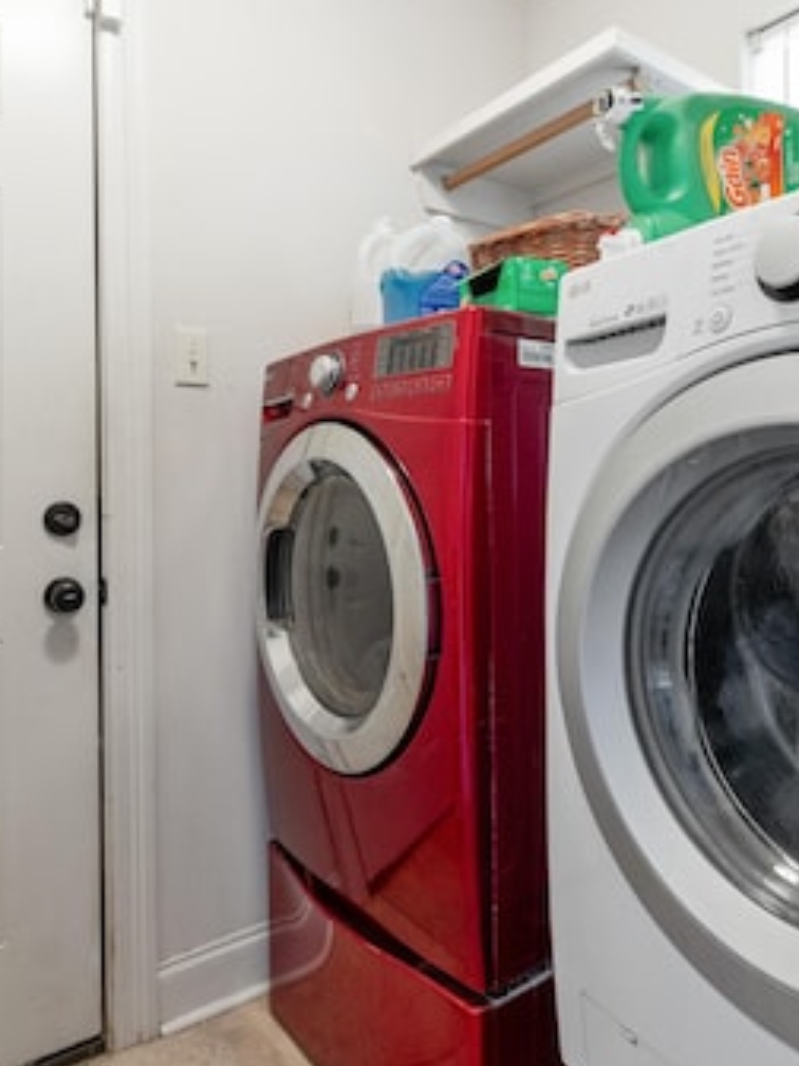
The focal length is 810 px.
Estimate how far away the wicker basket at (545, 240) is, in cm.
134.8
